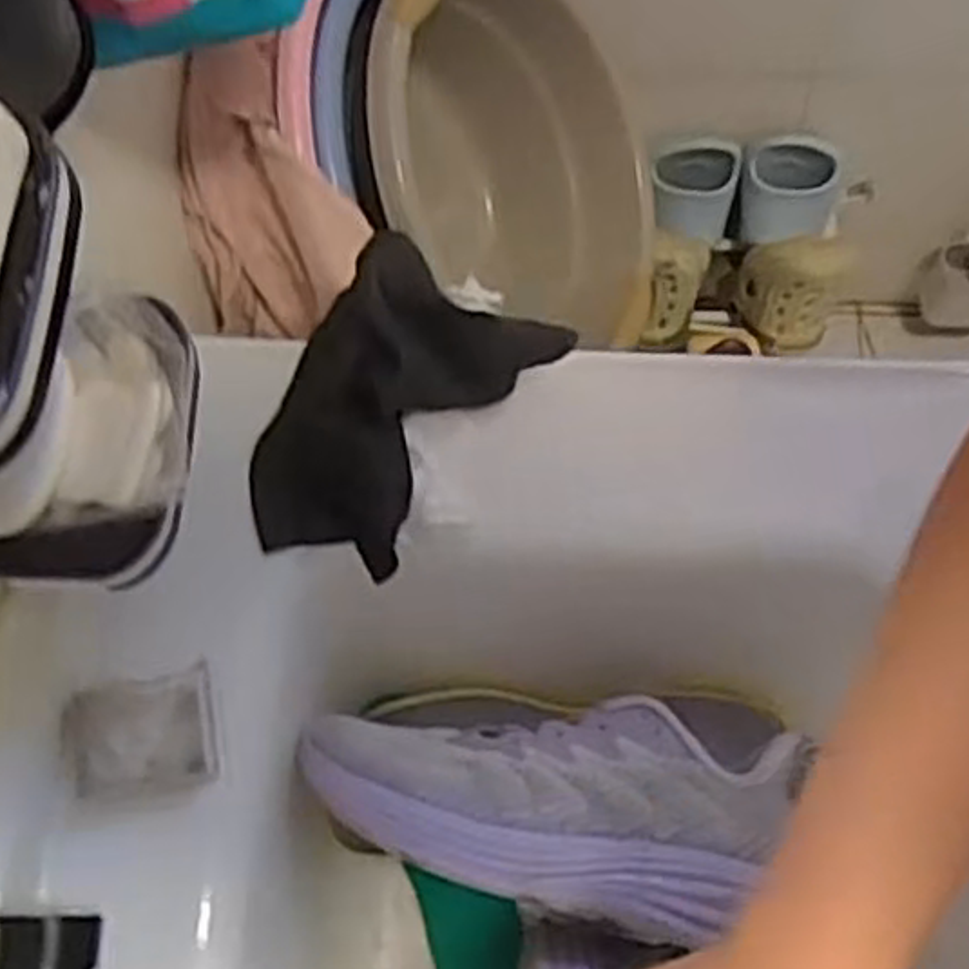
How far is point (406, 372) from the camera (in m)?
0.569
